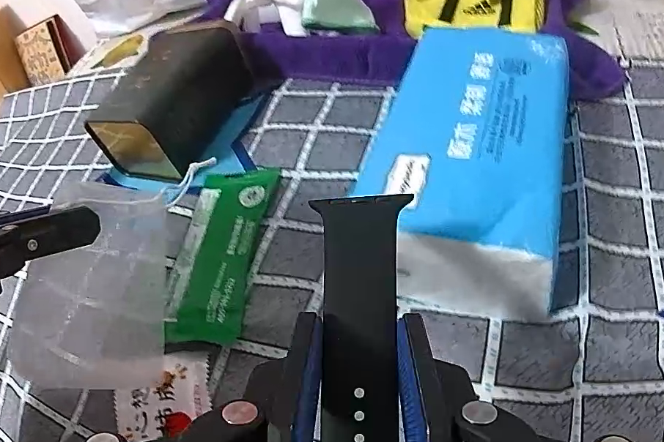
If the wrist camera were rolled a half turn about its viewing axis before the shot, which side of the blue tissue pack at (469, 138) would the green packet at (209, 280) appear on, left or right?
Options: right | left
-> right
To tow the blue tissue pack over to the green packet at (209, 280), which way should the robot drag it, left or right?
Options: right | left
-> left
